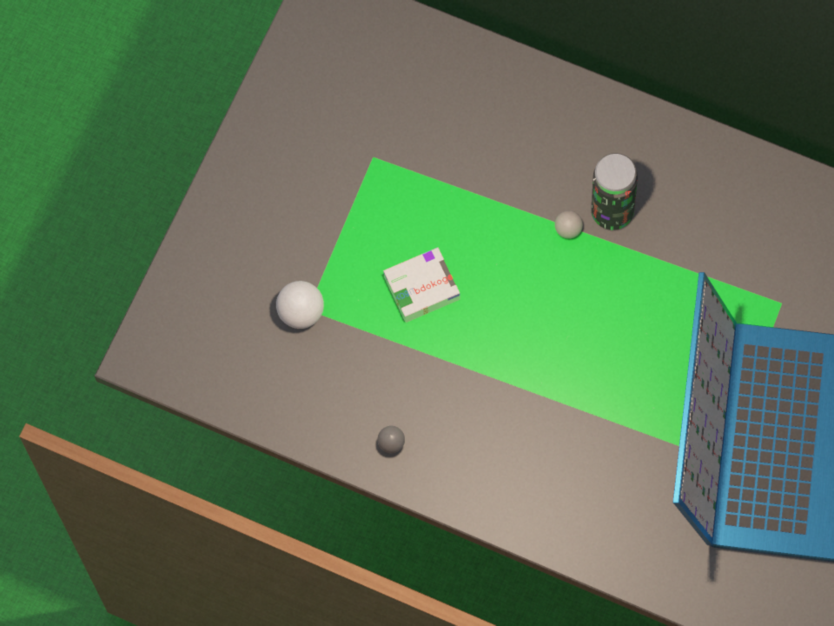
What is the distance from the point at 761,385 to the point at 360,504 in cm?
102.5

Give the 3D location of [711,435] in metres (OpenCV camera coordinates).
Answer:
(0.400, 0.166, 4.392)

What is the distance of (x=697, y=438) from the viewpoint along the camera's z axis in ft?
14.177

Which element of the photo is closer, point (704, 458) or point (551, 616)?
point (704, 458)

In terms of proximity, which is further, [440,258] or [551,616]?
[551,616]

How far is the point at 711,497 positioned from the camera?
439.9 cm

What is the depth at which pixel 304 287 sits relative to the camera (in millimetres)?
4500

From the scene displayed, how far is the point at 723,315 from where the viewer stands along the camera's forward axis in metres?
4.443

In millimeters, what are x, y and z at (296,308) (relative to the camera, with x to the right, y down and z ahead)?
(-167, -7, 4489)

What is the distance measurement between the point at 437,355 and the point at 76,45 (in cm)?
133.7

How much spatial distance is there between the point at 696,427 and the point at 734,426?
0.166 meters

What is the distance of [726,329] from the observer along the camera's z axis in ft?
14.641

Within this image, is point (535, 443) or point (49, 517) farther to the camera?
point (49, 517)

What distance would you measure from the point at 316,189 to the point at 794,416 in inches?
29.66

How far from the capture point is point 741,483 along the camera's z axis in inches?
174.86

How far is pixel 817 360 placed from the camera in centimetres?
449.5

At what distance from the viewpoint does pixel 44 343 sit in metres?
5.415
